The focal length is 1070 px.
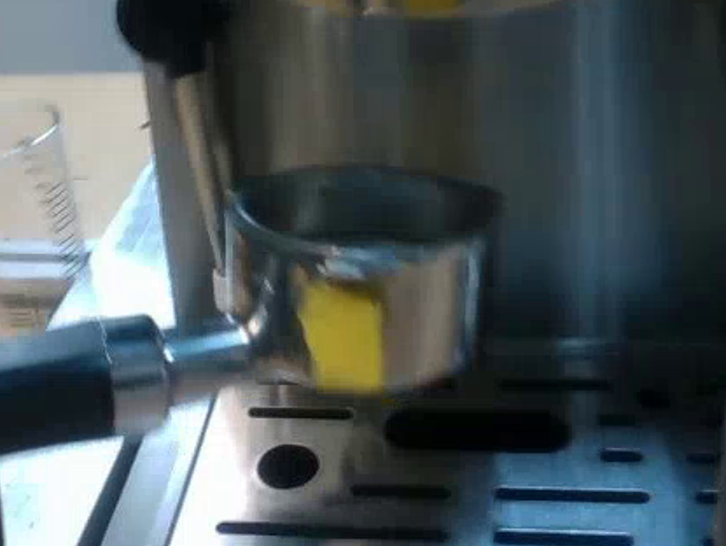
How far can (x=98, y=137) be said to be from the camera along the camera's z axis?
0.649 m

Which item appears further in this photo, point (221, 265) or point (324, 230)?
point (221, 265)

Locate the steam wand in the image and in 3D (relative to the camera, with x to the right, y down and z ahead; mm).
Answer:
(198, 137), at (-50, -41, 322)

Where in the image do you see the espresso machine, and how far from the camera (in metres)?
(606, 163), 0.324 metres

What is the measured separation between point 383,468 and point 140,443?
8.3cm

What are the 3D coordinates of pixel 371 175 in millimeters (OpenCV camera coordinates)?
(2, -26, 287)

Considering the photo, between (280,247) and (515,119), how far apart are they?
11.5cm

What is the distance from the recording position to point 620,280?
1.133 ft

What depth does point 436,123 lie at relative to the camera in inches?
12.64

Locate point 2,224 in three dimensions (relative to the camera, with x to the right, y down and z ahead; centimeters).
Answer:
(-13.7, -1.8, 40.6)

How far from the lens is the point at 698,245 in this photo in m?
0.336

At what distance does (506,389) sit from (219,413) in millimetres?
92

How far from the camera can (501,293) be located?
35.2 cm

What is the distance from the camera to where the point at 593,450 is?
0.318m

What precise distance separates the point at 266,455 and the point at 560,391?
0.095m

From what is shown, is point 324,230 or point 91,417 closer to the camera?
point 91,417

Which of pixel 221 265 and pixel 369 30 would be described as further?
pixel 221 265

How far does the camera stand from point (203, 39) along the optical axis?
0.305m

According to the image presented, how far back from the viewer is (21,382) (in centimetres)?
21.9
